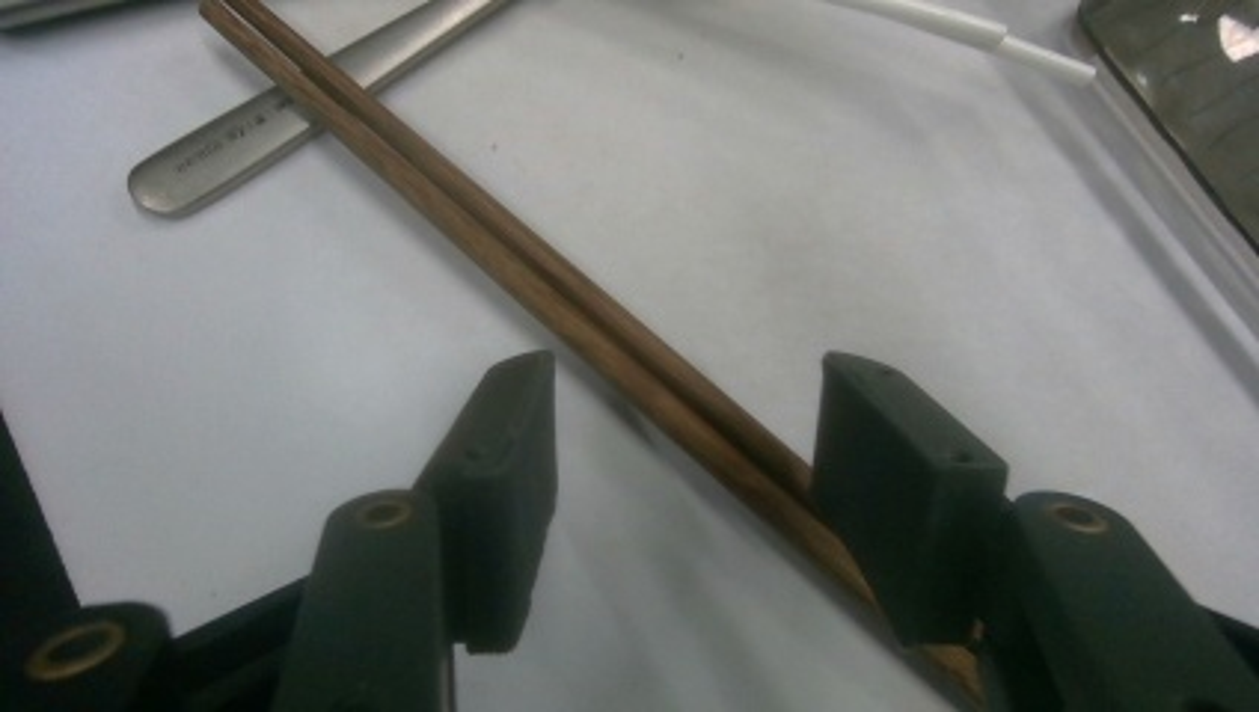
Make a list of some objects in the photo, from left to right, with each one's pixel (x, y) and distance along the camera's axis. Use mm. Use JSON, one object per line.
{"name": "metal spoon", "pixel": [221, 155], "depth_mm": 123}
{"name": "brown wooden chopstick", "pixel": [696, 413], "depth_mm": 121}

